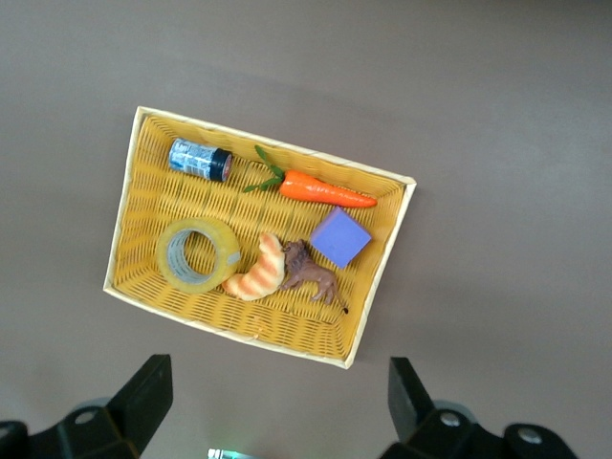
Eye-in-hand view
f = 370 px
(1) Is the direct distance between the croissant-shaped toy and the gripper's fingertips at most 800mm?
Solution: yep
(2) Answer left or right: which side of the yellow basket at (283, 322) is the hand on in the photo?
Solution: right
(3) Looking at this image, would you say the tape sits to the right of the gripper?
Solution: nope
